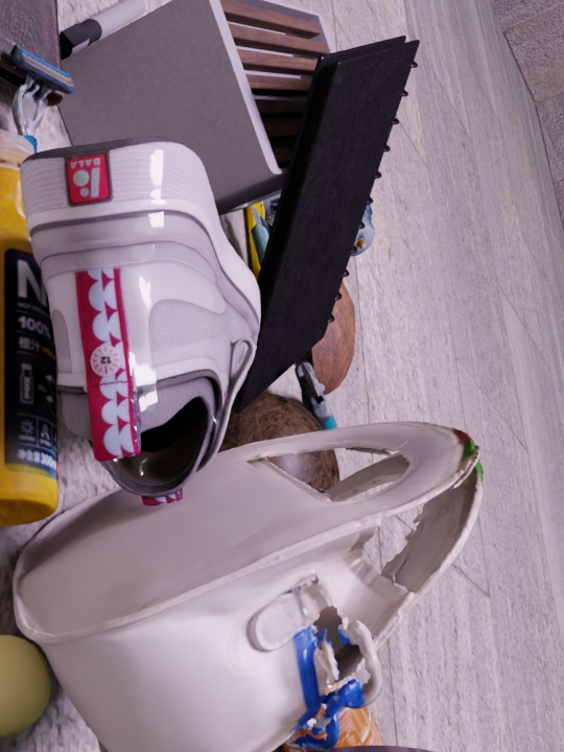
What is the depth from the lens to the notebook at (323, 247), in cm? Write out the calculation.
Opposite edges: (366, 45), (264, 390)
Actual size parallel to the image plane ≈ 24.3 cm
Size in pixels = √((366 - 264)² + (390 - 45)²) = 360 px
Focal length ≈ 960 px
Depth = focal length × actual size / size in pixels = 960 × 24.3 / 360 = 64.8 cm
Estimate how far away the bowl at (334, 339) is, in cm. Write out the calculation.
Opposite edges: (342, 285), (325, 393)
Actual size parallel to the image plane ≈ 9.6 cm
Size in pixels = √((342 - 325)² + (393 - 285)²) = 109 px
Depth = focal length × actual size / size in pixels = 960 × 9.6 / 109 = 84.6 cm
